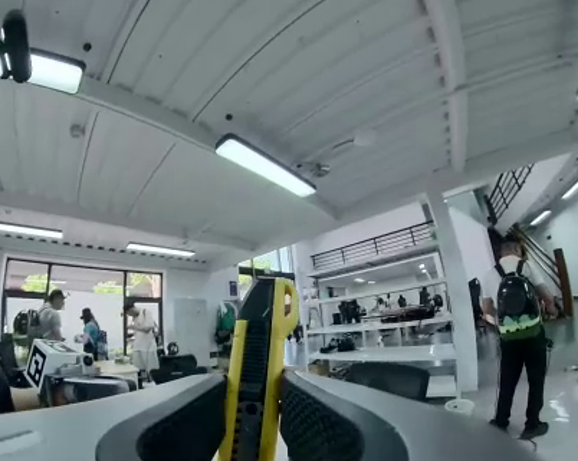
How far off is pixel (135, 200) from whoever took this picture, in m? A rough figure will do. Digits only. 2.45
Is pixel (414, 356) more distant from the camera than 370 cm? No
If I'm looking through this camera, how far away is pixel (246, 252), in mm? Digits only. 4723
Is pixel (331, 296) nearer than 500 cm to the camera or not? Yes
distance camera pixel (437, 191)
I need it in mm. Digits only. 2844
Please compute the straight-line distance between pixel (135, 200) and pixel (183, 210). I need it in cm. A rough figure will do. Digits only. 69
